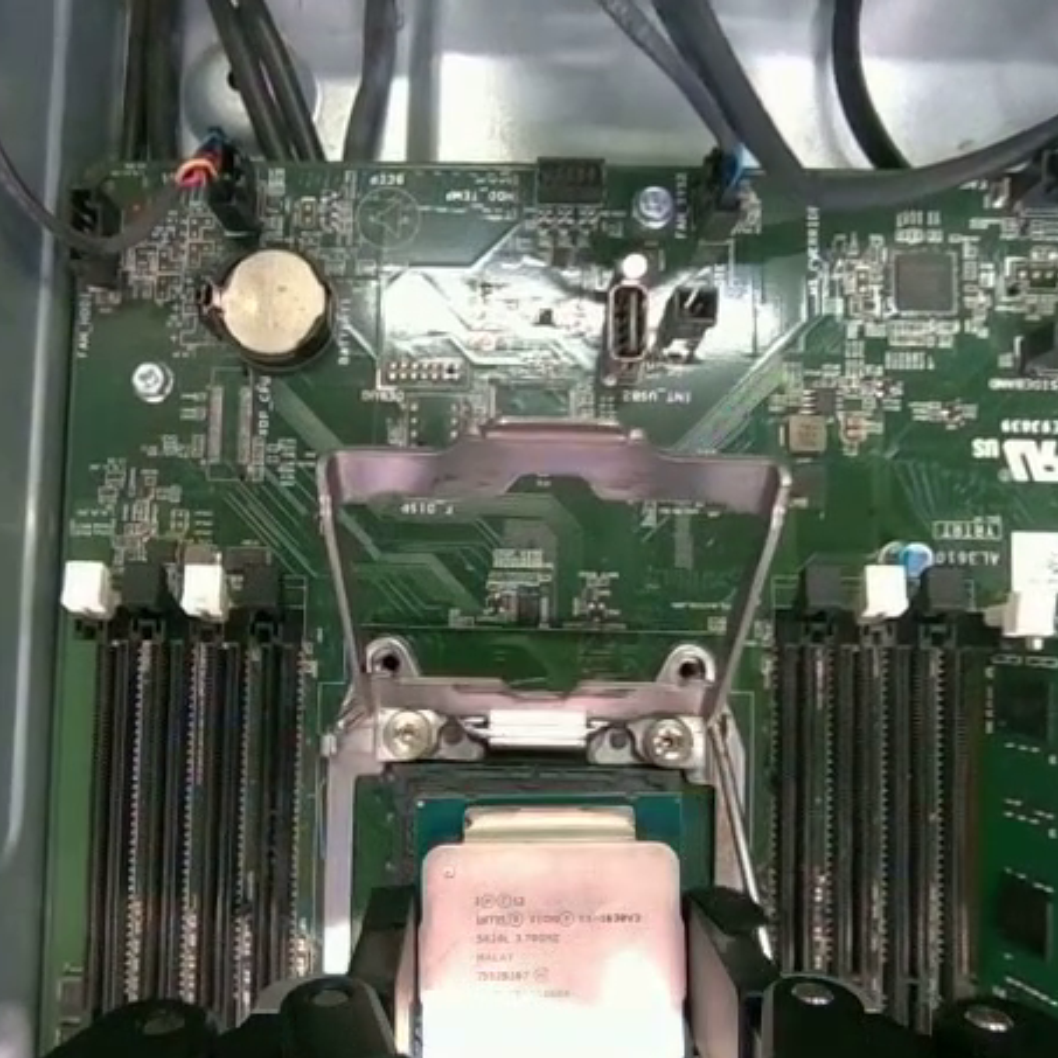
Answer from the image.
Do you know how wide the chip at (926, 274) is in mm?

12 millimeters

How far does the camera sit from the motherboard at (982, 391)?
1. 247 millimeters
2. 173 millimeters

2

Please report the distance between the lens and the chip at (926, 274).
1. 175 millimeters
2. 68 millimeters
3. 42 millimeters
4. 109 millimeters

1

